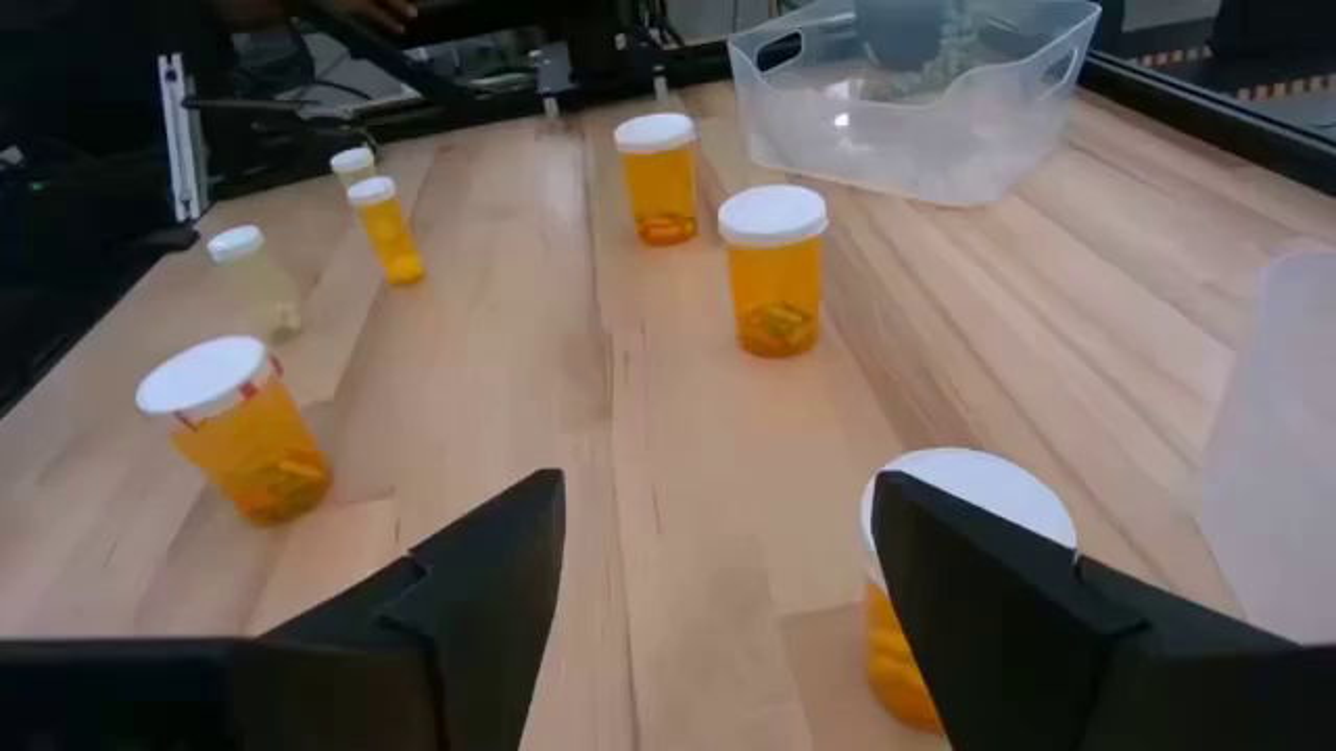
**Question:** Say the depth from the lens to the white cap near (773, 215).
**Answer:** 11.0 inches

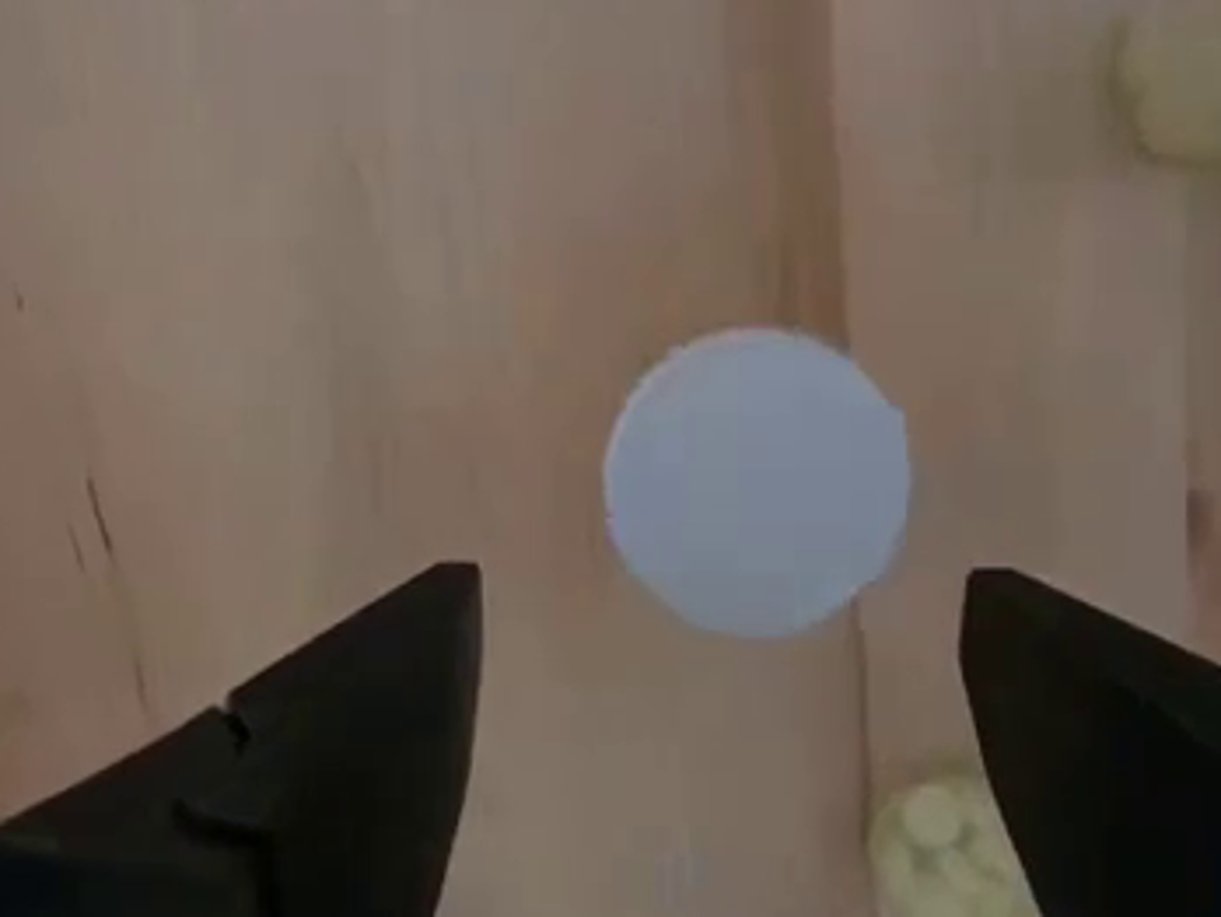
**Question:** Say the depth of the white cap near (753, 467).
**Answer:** 4.1 inches

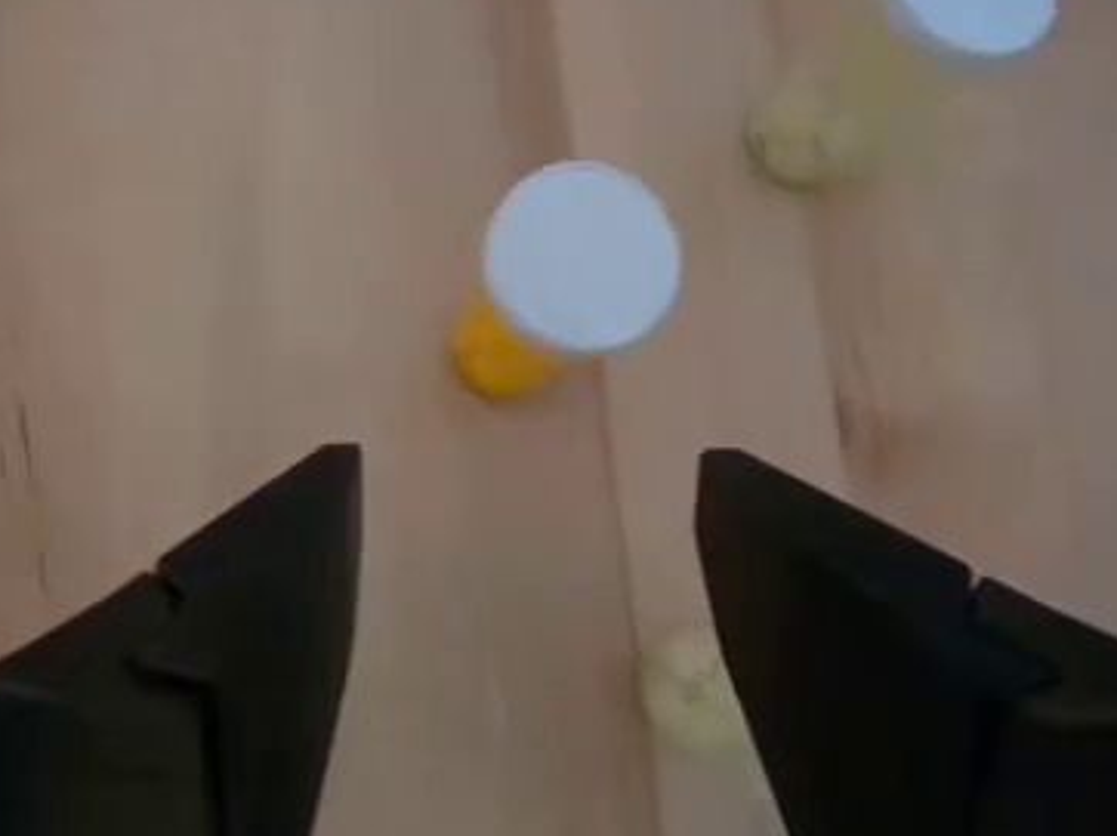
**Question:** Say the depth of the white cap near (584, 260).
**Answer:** 5.5 inches

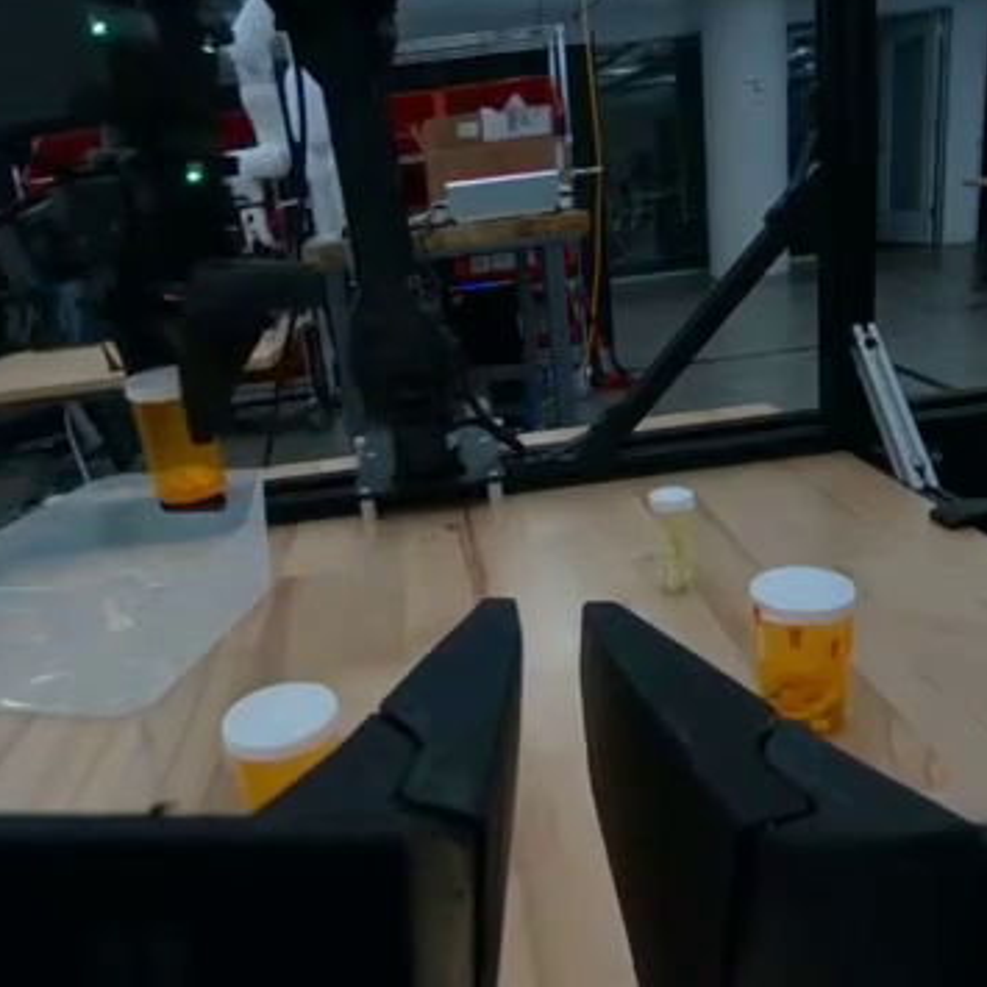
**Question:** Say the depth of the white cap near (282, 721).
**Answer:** 13.7 inches

